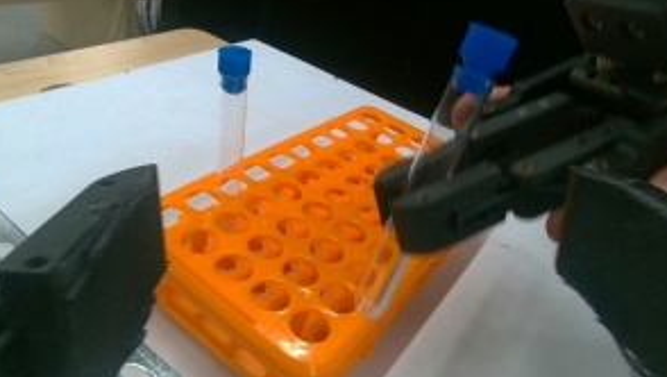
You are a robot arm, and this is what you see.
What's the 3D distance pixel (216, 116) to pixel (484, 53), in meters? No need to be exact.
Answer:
I'd say 0.31 m.
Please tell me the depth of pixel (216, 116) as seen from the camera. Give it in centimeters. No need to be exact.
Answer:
Pixel (216, 116) sits about 43 cm away.
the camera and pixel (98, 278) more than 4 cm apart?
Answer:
yep
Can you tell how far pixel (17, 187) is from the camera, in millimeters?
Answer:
300 mm or so.
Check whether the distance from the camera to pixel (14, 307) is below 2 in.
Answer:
nope
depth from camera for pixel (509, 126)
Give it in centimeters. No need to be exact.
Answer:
The depth is 20 cm.
